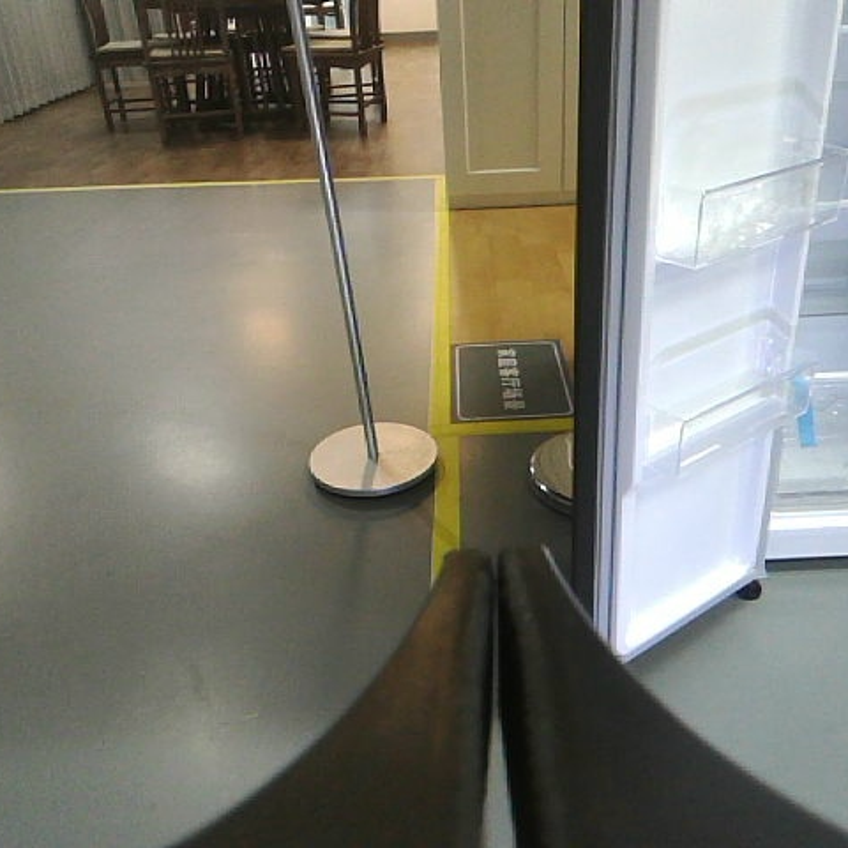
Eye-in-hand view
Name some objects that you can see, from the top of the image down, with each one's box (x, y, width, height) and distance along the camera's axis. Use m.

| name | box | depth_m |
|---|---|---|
| silver metal stand | [286, 0, 150, 496] | 1.835 |
| black floor sign | [452, 339, 120, 81] | 2.212 |

